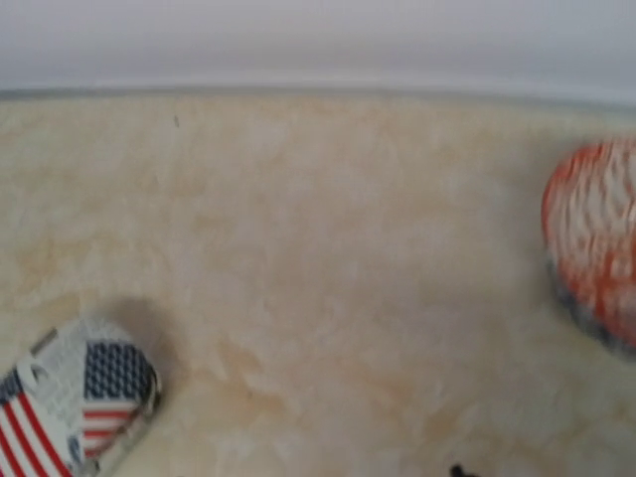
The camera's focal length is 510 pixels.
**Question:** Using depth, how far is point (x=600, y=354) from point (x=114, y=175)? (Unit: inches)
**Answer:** Best guess: 12.1 inches.

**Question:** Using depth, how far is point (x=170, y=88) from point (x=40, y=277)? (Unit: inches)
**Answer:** Best guess: 7.2 inches.

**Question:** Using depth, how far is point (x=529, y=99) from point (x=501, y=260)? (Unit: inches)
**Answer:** Best guess: 5.7 inches.

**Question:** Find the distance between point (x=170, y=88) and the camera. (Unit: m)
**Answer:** Roughly 0.387 meters from the viewpoint.

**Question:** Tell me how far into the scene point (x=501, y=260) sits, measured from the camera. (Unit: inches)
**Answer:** I'd say 9.9 inches.

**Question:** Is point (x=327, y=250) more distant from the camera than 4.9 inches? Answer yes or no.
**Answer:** yes

